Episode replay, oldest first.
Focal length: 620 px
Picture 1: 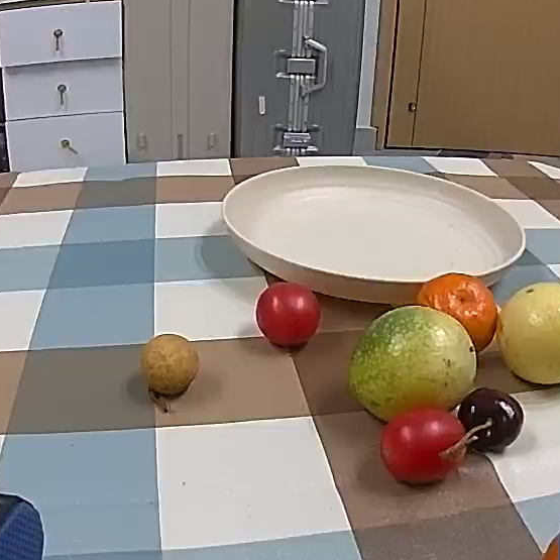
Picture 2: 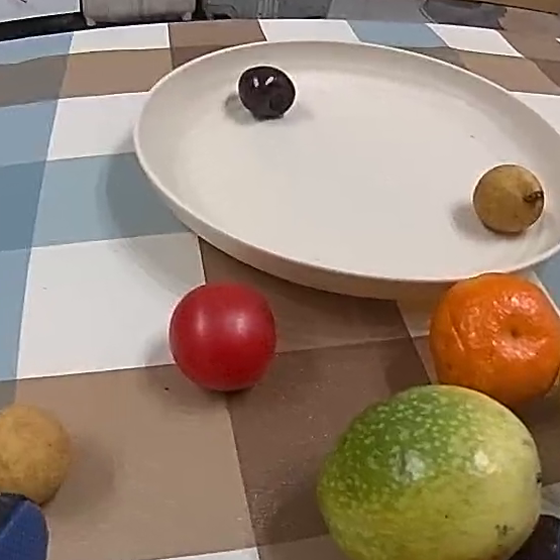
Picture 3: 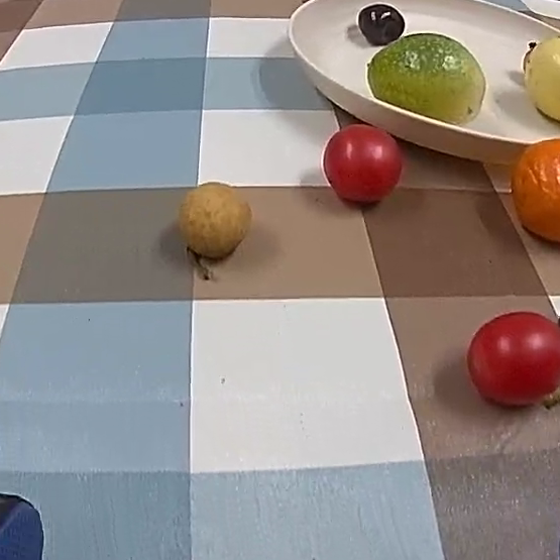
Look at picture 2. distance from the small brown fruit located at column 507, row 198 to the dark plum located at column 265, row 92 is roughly 12.5 cm
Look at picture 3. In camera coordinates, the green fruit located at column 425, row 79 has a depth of 24.7 cm.
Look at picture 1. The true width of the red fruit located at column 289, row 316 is 3.1 cm.
